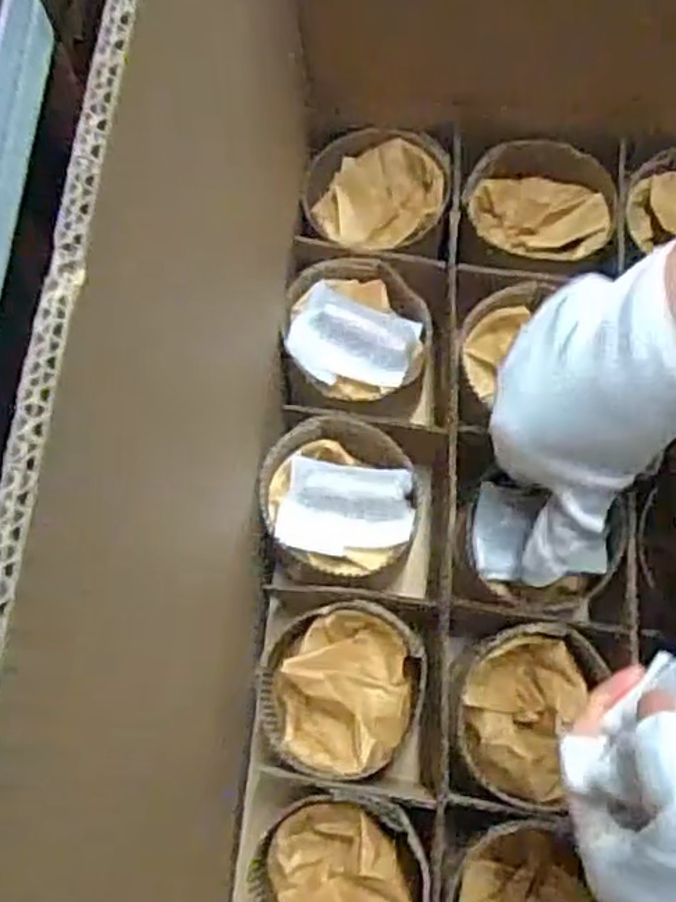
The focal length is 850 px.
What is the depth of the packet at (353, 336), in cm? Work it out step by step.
Opposite edges: (291, 316), (412, 371)
Real size ≈ 7.5 cm
Size in pixels = sqrt((412 - 291)^2 + (371 - 316)^2) = 133 px
Depth = focal length * real size / size in pixels = 850 * 7.5 / 133 = 47.9 cm
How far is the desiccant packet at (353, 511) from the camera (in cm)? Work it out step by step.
Opposite edges: (276, 509), (415, 509)
Real size ≈ 7.3 cm
Size in pixels = 415 - 276 = 139 px
Depth = focal length * real size / size in pixels = 850 * 7.3 / 139 = 44.6 cm
